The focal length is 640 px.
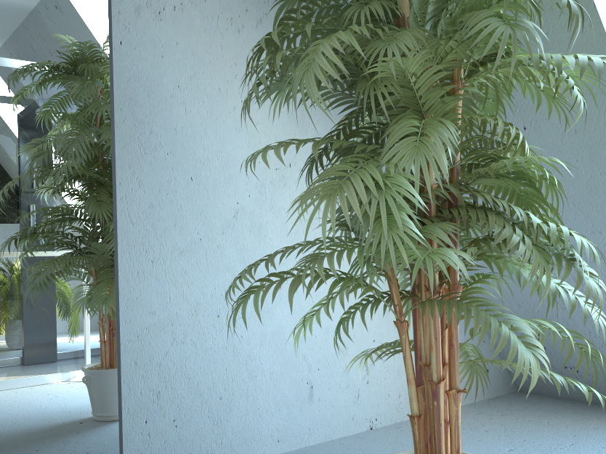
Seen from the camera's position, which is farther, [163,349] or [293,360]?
[293,360]

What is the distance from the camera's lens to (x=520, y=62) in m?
1.45

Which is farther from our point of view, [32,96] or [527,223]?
[32,96]

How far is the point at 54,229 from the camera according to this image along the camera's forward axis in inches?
81.7

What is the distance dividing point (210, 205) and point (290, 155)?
1.44ft

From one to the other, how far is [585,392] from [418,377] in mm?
380

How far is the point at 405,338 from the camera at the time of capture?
1552 millimetres

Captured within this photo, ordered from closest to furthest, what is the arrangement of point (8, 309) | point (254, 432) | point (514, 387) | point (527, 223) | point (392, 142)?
point (392, 142), point (527, 223), point (8, 309), point (254, 432), point (514, 387)

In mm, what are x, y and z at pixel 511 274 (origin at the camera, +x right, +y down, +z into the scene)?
(478, 109, 1484)

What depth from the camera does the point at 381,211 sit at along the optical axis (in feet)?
3.86

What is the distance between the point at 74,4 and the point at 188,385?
137cm

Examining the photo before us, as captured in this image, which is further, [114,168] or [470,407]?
[470,407]

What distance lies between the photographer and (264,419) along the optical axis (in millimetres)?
2507

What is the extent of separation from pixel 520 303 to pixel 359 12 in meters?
1.96

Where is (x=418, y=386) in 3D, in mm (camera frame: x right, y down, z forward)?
(288, 396, 1602)

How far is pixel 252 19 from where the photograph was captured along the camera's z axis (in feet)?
8.45

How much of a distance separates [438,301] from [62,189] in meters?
1.31

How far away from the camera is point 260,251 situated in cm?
254

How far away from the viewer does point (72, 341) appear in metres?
2.09

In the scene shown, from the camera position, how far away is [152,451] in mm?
2217

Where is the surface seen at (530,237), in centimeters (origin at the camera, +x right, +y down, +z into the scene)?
(52, 3, 149)

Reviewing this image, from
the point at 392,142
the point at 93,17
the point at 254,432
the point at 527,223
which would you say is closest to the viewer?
the point at 392,142

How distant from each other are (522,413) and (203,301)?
1.66 meters
